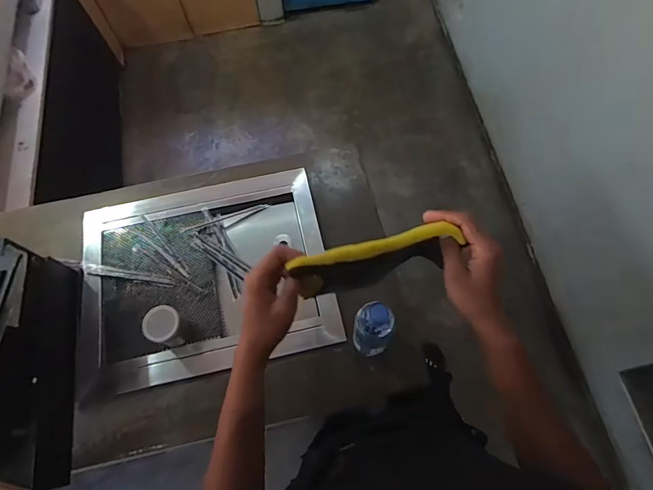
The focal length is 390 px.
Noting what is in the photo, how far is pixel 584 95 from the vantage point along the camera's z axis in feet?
4.806

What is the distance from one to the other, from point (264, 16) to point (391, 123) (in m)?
1.146

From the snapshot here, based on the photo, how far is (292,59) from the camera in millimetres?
2394

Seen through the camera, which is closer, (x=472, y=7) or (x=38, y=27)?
(x=38, y=27)

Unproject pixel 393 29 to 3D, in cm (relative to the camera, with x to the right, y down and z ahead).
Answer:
(41.7, -135.1, 240.1)

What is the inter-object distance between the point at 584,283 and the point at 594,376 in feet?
1.183

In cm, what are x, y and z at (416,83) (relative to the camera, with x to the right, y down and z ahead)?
(53.2, -95.7, 226.8)

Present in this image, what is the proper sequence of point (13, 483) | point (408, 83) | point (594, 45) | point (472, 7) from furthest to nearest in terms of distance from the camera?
point (408, 83) → point (472, 7) → point (594, 45) → point (13, 483)

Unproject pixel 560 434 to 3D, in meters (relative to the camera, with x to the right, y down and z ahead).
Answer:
(0.270, 0.218, 0.447)

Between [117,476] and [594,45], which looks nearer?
[594,45]

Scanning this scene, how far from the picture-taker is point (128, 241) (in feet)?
2.963

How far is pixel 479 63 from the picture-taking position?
206.7cm

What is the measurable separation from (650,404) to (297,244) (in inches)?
54.06

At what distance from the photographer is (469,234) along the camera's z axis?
473 mm

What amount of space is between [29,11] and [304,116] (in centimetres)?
132.4

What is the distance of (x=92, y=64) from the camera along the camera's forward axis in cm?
217.0

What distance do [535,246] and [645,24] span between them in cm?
91.7

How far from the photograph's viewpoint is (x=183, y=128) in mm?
2125

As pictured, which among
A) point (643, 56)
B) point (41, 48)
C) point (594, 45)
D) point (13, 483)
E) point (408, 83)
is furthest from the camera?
point (408, 83)

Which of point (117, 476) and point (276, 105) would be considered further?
point (276, 105)

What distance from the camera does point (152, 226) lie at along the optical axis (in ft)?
2.997

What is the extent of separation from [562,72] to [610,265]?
0.789 m

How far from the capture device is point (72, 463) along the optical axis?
746 millimetres
